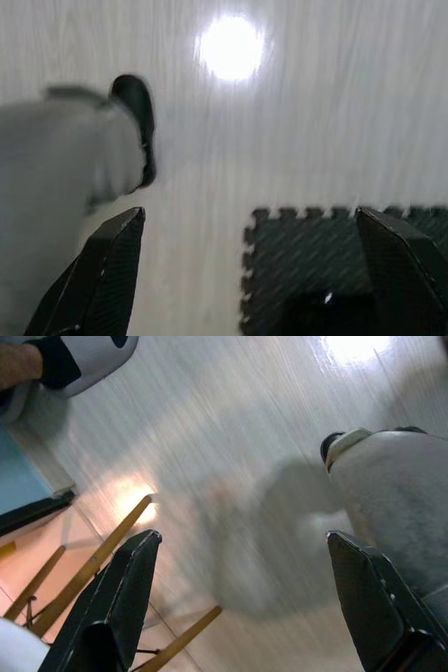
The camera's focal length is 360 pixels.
| the surface at (114, 50) camera depth (inches) | 24 |
| the surface at (182, 289) distance to camera (inches) | 29 |
| d(the surface at (322, 242), the surface at (182, 289)) (inches) | 12 |
| the surface at (260, 3) observed depth (inches) | 24 |
| camera depth of the surface at (322, 242) (inches) | 28 |
| far object the surface at (307, 291) vs the surface at (129, 2) | surface at (307, 291) |
| d(the surface at (129, 2), the surface at (260, 3)) (inches) | 9 |
